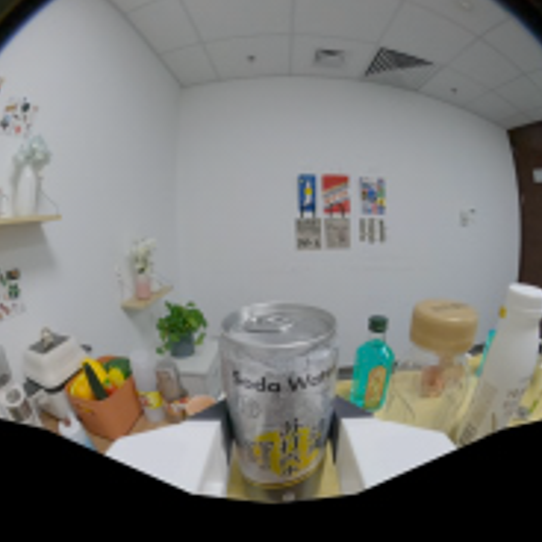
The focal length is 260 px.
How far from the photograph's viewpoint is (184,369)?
1151mm

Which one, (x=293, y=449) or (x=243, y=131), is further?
(x=243, y=131)

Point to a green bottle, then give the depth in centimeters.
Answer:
(372, 360), 21.4 centimeters

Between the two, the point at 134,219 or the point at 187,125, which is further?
the point at 187,125

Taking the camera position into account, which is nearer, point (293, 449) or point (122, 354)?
point (293, 449)

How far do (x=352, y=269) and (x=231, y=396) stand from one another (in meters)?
1.948

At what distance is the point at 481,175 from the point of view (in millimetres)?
1730

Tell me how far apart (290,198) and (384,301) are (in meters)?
1.120

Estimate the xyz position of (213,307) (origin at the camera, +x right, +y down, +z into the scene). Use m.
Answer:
(-0.464, 0.297, 2.031)

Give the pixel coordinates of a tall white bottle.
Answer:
(516, 337)

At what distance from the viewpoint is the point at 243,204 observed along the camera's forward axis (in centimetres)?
188.9

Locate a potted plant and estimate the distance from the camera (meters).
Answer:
(181, 328), 1.261 meters

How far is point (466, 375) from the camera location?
102mm

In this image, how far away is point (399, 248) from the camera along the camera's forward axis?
1887 millimetres

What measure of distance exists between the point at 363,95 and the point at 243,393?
7.751 ft

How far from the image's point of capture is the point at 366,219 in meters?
1.864

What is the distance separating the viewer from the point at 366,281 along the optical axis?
6.364ft

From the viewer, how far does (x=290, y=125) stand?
5.823 feet

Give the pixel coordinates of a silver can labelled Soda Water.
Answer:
(281, 402)

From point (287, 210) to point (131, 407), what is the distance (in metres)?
1.645

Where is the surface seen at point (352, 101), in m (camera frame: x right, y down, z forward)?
(0.665, -1.409, 1.715)
